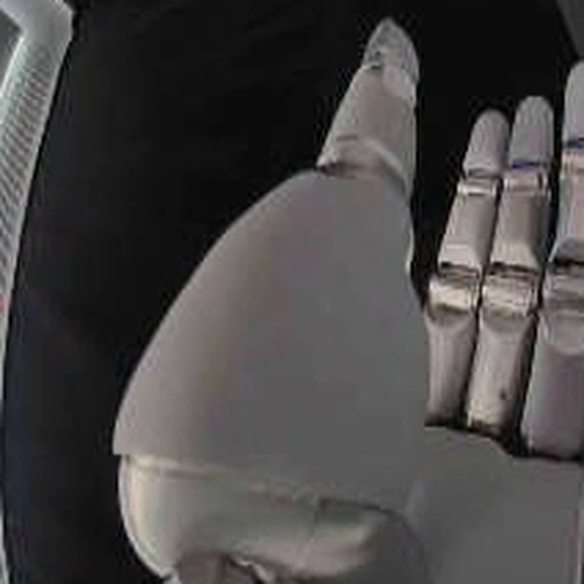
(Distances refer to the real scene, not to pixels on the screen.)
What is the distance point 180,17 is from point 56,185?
2.450 ft

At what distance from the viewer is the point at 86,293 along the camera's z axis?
3.817ft

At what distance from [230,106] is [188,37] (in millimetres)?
340

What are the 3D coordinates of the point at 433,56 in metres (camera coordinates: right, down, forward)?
(0.285, -0.391, 0.672)

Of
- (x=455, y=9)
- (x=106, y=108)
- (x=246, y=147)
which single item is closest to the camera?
(x=455, y=9)

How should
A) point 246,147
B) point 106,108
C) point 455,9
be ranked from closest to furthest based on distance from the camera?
point 455,9 → point 246,147 → point 106,108

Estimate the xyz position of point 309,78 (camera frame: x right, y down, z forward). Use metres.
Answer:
(0.031, -0.398, 0.824)

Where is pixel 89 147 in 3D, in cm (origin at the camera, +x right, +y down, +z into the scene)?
(-77.6, -39.1, 128.8)

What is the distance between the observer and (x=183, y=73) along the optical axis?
106.4 centimetres

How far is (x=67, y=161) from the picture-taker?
137.0cm

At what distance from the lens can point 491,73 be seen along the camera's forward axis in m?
0.604

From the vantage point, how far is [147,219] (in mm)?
1046

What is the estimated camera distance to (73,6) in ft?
5.230

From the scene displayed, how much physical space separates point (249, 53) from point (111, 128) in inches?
23.70

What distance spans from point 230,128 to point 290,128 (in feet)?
0.615

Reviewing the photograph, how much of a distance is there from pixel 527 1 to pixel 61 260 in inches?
61.41

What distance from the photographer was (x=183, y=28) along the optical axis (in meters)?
1.107

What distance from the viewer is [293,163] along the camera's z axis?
2.669 feet

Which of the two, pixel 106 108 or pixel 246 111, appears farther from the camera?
pixel 106 108

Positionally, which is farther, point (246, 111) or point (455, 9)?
point (246, 111)

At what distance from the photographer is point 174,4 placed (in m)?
1.162

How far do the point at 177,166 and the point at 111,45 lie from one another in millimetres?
754
